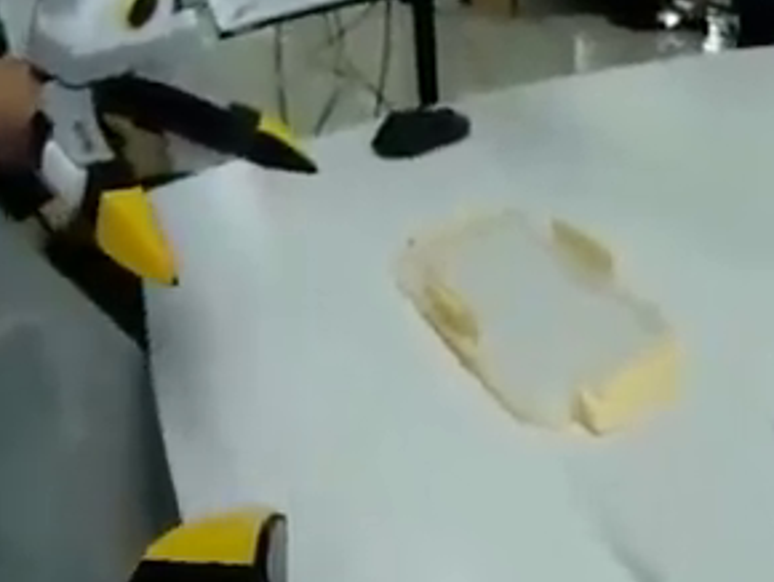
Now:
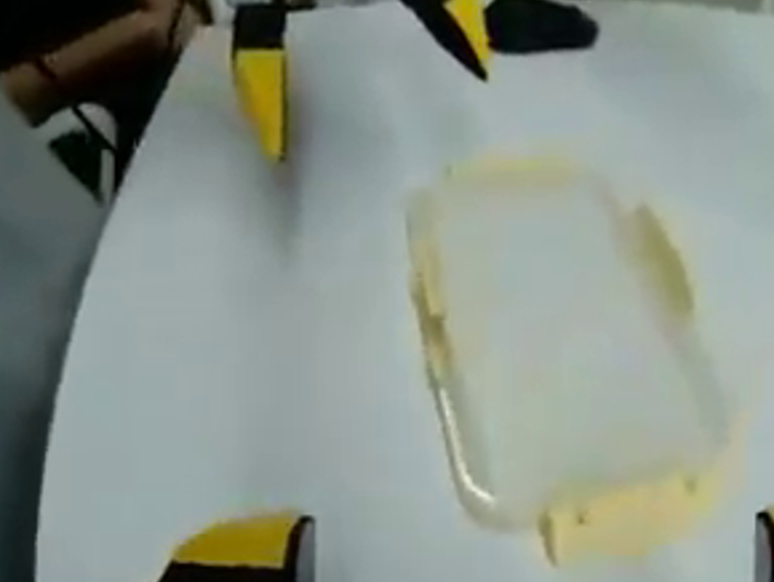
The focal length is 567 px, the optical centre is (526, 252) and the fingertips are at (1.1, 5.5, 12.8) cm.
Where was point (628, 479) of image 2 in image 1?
[617, 369]
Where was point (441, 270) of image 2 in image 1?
[451, 289]
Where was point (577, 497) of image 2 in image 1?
[592, 385]
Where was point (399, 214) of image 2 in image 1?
[388, 276]
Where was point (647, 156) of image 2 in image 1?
[545, 194]
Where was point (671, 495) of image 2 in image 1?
[648, 373]
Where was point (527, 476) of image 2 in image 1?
[550, 389]
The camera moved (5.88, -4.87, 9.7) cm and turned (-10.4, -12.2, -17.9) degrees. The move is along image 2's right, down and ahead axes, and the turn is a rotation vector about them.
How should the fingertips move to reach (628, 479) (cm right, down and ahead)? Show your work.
Same point in image 1: (617, 369)
Lens distortion: large, but it mostly cancels out here
With the camera's turn undone = (617, 369) rotated by (10.4, 12.2, 17.9) degrees = (715, 311)
Parallax in y = 311 - 479 = -168 px
Pixels from centre = 311 - 252 = 59 px
Depth = (focal length · move down - pixels from centre · move ahead) / parallax = (567 · (-4.87) - 59 · 9.7) / (-168) = (-2761.29 - 572.3) / (-168) = -3333.59 / (-168) = 19.8 cm
Right of the camera ≈ 3.8 cm
Down from the camera ≈ 8.5 cm
From the fingertips = (right, down, depth) - fingertips = (3.8, 8.5, 19.8) - (1.1, 5.5, 12.8) = (2.7, 3.0, 7.0) cm
If I closed now, would that point be between the fingertips? no
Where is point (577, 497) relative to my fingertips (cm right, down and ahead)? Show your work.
Same point in image 1: (592, 385)
Lens distortion: large, but it mostly cancels out here
With the camera's turn undone = (592, 385) rotated by (10.4, 12.2, 17.9) degrees = (684, 317)
Parallax in y = 317 - 497 = -180 px
Pixels from centre = 317 - 252 = 65 px
Depth = (focal length · move down - pixels from centre · move ahead) / parallax = (567 · (-4.87) - 65 · 9.7) / (-180) = (-2761.29 - 630.5) / (-180) = -3391.79 / (-180) = 18.8 cm
Right of the camera ≈ 1.8 cm
Down from the camera ≈ 8.8 cm
From the fingertips = (right, down, depth) - fingertips = (1.8, 8.8, 18.8) - (1.1, 5.5, 12.8) = (0.7, 3.3, 6.0) cm
If I closed now, would that point be between the fingertips? no
